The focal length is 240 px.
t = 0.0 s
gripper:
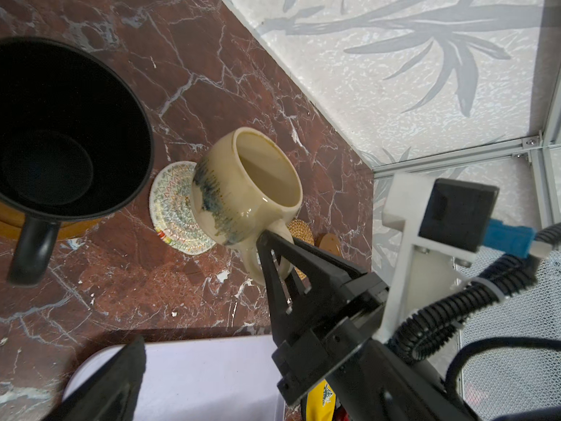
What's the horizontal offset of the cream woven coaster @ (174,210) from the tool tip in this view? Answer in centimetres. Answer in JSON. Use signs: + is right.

{"right_cm": -8.8}

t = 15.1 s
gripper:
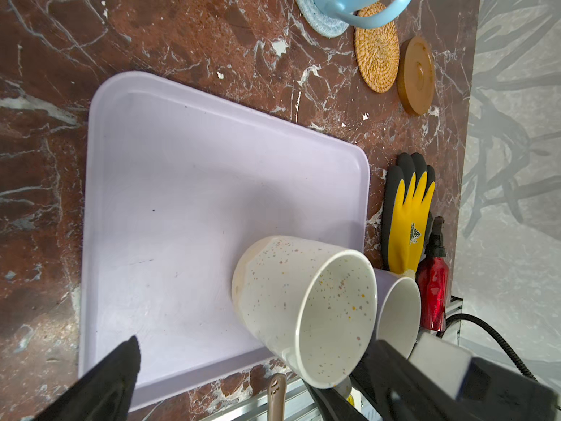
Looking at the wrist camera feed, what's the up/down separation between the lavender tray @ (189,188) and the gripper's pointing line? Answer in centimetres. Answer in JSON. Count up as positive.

{"up_cm": 1.8}

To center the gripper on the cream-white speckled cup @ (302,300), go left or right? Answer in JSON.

{"result": "right"}

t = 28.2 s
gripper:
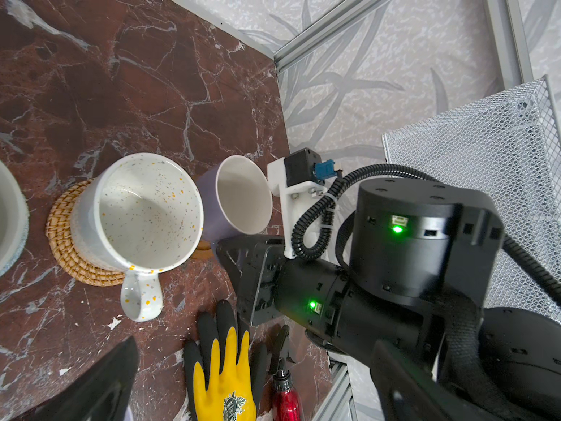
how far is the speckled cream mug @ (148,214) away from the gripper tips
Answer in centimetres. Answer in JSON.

{"result_cm": 21.9}

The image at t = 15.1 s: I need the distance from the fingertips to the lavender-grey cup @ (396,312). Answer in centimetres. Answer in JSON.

{"result_cm": 24.4}

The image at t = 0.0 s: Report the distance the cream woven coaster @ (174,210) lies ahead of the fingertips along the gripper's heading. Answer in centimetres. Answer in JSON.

{"result_cm": 19.3}

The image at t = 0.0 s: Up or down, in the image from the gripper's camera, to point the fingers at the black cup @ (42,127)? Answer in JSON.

{"result": "up"}

